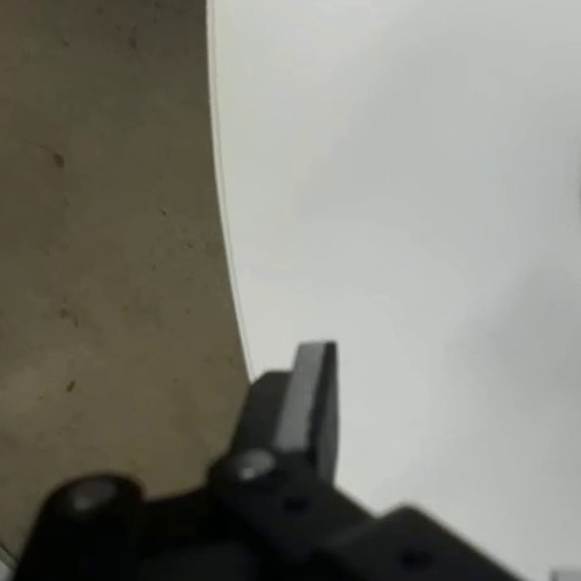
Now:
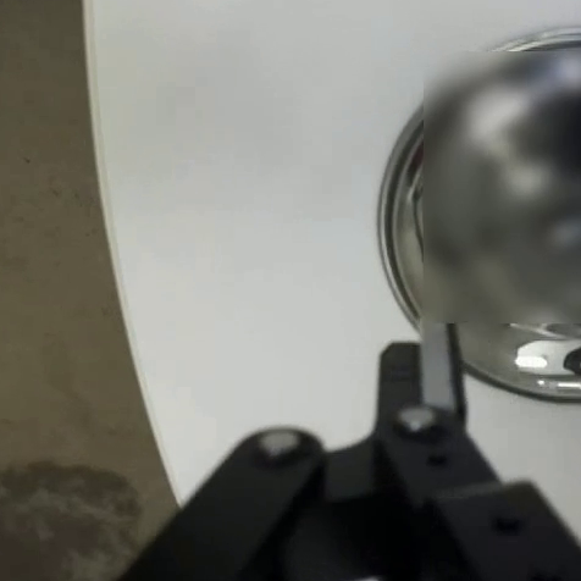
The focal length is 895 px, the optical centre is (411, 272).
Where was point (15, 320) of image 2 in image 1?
[146, 365]
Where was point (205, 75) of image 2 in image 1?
[313, 69]
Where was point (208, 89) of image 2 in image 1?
[315, 83]
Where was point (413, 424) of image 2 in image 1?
on the gripper
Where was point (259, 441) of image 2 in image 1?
on the gripper
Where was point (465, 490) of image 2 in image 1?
on the gripper
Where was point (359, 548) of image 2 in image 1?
on the gripper
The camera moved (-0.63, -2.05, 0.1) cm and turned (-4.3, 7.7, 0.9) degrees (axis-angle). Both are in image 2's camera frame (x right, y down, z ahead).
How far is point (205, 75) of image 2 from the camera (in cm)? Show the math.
In image 1: (313, 69)
Lens distortion: small
With the camera's turn undone = (313, 69) rotated by (4.3, -7.7, -0.9) degrees = (181, -6)
Shift in y = -6 - 75 = -81 px
Pixels from centre = -6 - 272 = -278 px
Depth = (focal length × move down - pixels from centre × move ahead) / shift = (895 × (-2.05) - (-278) × 0.1) / (-81) = (-1834.75 - (-27.8)) / (-81) = -1806.95 / (-81) = 22.3 cm
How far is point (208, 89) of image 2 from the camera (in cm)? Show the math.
In image 1: (315, 83)
Lens distortion: small
With the camera's turn undone = (315, 83) rotated by (4.3, -7.7, -0.9) degrees = (184, 8)
Shift in y = 8 - 89 = -81 px
Pixels from centre = 8 - 272 = -264 px
Depth = (focal length × move down - pixels from centre × move ahead) / shift = (895 × (-2.05) - (-264) × 0.1) / (-81) = (-1834.75 - (-26.4)) / (-81) = -1808.35 / (-81) = 22.3 cm
